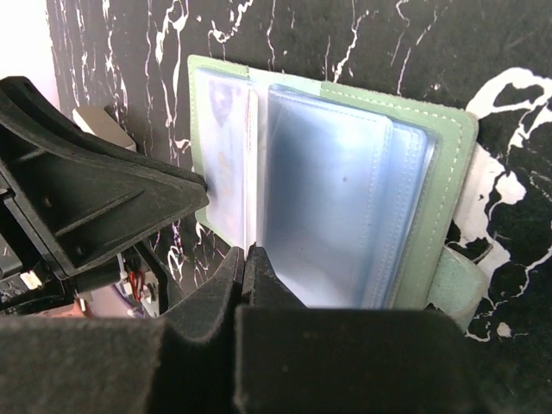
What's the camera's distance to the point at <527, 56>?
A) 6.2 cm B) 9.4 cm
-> B)
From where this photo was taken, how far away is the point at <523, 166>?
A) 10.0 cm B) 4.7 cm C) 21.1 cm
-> A)
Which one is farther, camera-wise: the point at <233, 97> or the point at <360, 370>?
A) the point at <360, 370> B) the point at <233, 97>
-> B)
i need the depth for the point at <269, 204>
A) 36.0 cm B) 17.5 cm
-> B)
